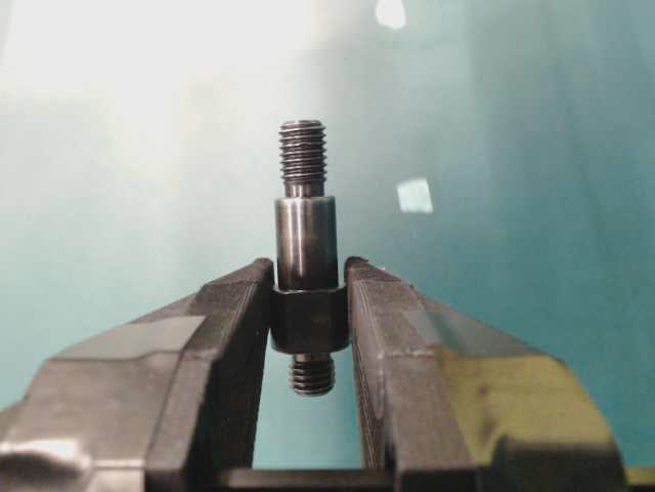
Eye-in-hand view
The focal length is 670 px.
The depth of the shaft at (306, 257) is 6.1 in.
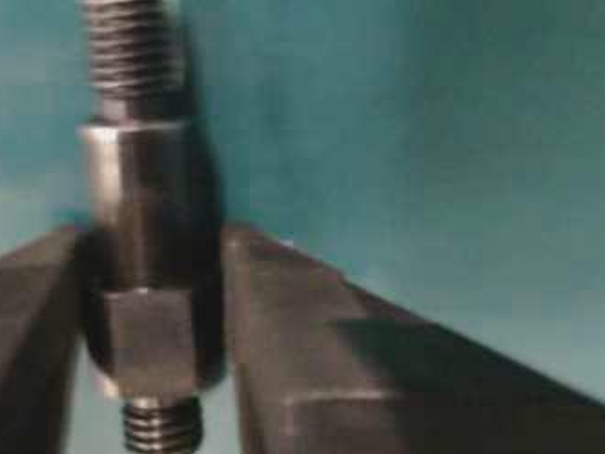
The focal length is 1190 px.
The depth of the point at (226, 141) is 6.1 in.
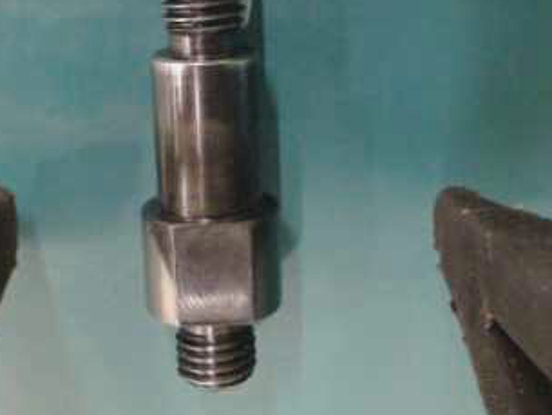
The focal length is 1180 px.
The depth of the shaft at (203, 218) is 6.2 in.
